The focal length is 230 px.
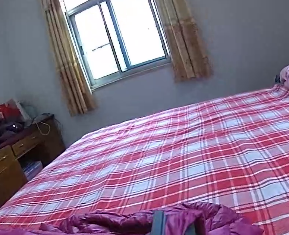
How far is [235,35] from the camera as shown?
202.8 cm

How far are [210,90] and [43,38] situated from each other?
6.747 feet

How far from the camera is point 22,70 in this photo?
2.69 metres

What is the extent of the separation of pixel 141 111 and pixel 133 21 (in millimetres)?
1006

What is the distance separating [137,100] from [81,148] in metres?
1.23

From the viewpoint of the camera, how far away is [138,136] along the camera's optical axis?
1119 millimetres

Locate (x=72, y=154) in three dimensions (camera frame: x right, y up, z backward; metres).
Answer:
(-0.412, -0.198, -1.247)

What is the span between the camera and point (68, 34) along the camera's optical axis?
7.904 ft

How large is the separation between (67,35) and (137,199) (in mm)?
2340

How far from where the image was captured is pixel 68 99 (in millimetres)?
2528

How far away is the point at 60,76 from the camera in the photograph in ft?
8.17

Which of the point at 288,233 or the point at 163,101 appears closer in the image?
the point at 288,233

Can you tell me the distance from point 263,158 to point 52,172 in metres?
0.95

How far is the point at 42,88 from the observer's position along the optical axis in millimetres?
2679

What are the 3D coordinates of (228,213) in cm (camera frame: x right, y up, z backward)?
(13.7, -15.6, -33.4)

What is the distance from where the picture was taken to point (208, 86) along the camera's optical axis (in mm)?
2219

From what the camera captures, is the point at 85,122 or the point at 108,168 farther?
the point at 85,122

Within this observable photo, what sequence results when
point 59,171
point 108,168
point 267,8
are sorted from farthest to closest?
point 267,8
point 59,171
point 108,168

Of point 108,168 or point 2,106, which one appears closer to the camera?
point 108,168

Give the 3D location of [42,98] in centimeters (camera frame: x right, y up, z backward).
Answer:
(-129.4, 28.2, -271.6)

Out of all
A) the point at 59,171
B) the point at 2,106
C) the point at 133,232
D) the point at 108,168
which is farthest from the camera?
the point at 2,106

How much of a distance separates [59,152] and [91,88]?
0.87 meters

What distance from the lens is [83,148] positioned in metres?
1.28
